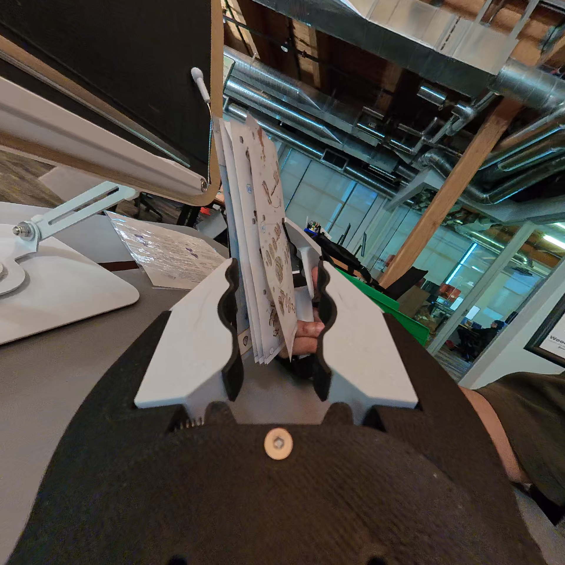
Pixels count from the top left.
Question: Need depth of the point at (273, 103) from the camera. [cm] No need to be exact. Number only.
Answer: 481

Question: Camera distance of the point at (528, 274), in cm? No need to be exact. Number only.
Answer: 432

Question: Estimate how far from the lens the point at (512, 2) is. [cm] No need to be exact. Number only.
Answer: 208

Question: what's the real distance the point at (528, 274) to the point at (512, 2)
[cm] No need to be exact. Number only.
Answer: 406

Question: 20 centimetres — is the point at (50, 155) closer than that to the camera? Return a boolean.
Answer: true

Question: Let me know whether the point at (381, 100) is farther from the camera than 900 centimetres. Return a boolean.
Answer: false

